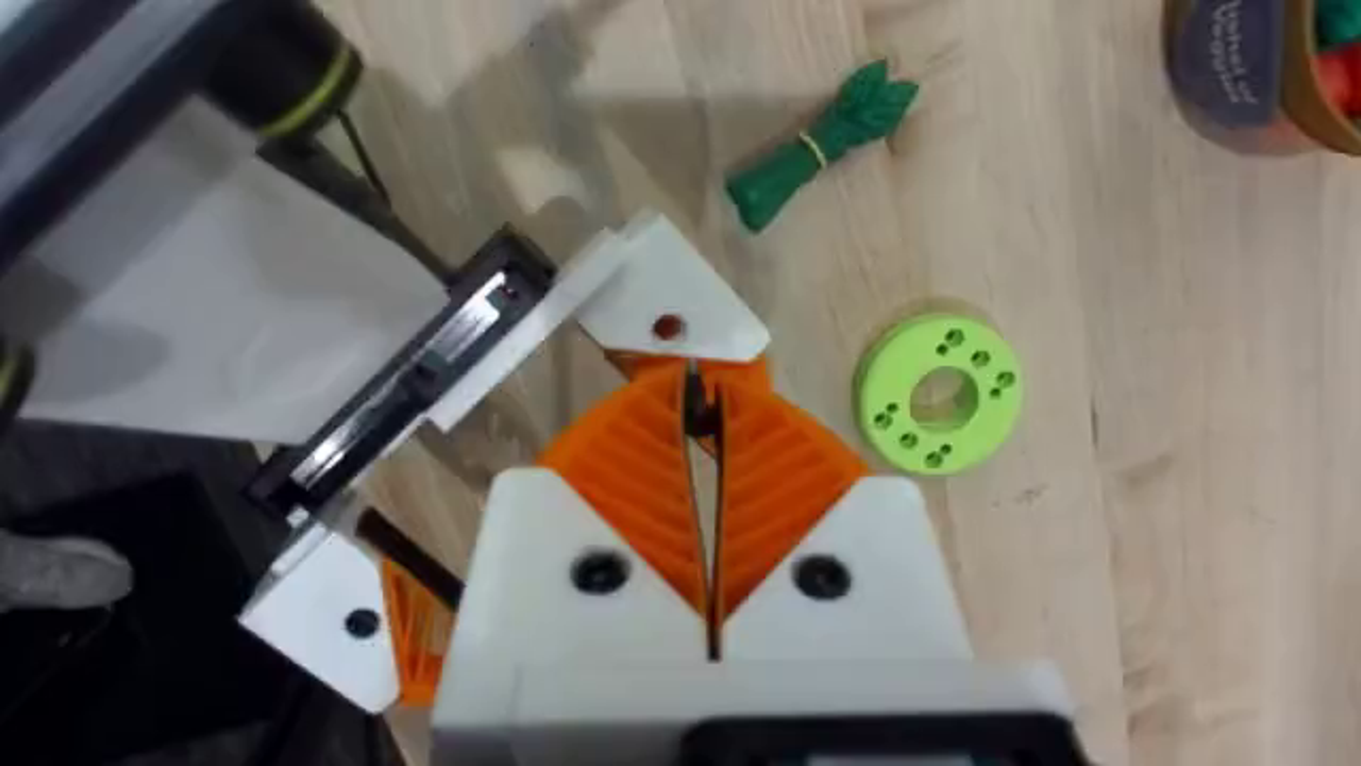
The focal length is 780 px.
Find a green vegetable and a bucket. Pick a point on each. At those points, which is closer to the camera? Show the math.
Green vegetable: at (819, 139), depth ≈ 37.2 cm
Bucket: at (1255, 62), depth ≈ 32.9 cm
Compare the depths: 32.9 < 37.2
Closer to the camera: bucket
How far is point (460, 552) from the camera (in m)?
0.445
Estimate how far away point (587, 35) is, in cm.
36.9
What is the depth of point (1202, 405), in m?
0.452
